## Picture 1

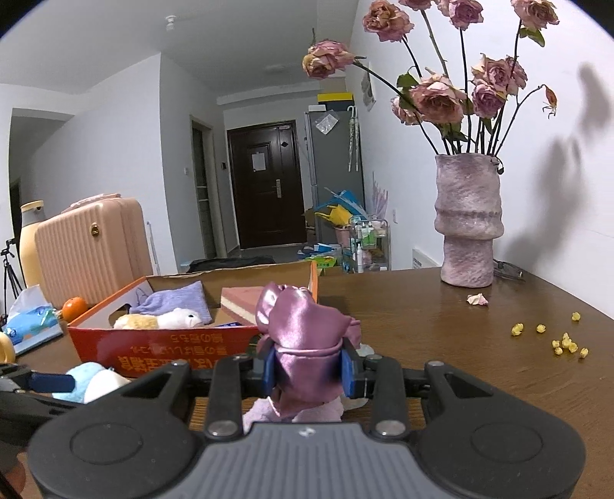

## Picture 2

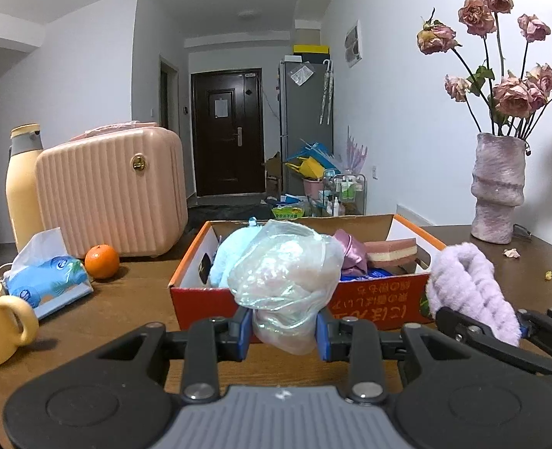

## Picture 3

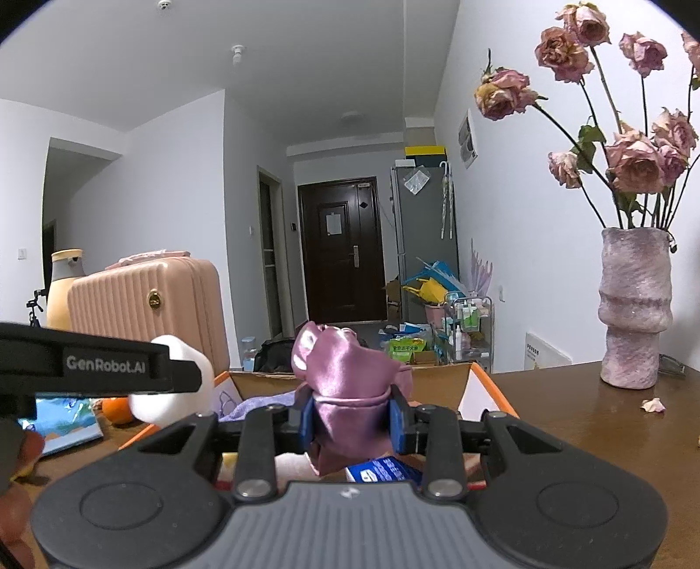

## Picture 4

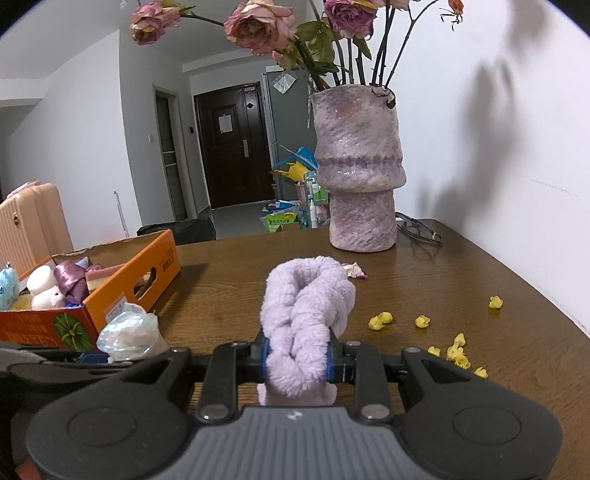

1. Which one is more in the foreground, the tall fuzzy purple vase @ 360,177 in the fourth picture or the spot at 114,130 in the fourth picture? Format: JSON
{"result": "tall fuzzy purple vase @ 360,177 in the fourth picture"}
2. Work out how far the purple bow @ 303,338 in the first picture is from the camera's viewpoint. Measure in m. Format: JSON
{"result_m": 0.12}
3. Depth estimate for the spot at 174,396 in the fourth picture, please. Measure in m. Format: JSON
{"result_m": 0.07}
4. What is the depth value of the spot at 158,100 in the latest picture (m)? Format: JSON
{"result_m": 2.97}
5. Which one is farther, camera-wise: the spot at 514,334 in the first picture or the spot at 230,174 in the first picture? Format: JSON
{"result": "spot at 230,174 in the first picture"}
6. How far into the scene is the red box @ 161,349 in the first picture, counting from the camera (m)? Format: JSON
{"result_m": 0.27}
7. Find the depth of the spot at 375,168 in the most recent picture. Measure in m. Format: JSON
{"result_m": 0.34}
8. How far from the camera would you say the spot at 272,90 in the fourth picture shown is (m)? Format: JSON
{"result_m": 2.48}
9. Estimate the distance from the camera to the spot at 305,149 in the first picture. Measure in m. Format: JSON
{"result_m": 4.49}
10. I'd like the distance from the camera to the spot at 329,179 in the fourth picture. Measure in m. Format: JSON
{"result_m": 0.37}
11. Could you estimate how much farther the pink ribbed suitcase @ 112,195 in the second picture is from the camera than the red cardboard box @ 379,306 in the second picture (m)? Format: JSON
{"result_m": 0.18}
